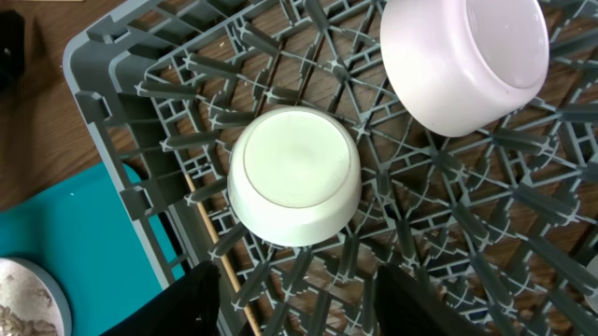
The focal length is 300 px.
> Compute the distance along the gripper's forward axis from the finger tips to the dish rack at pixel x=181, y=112. (in inches)
10.2 in.
> The dish rack left of the gripper?
Yes.
> How far forward, along the gripper's axis, is the white bowl at pixel x=295, y=169 from the tips of the jaws? (in inches)
5.2 in.
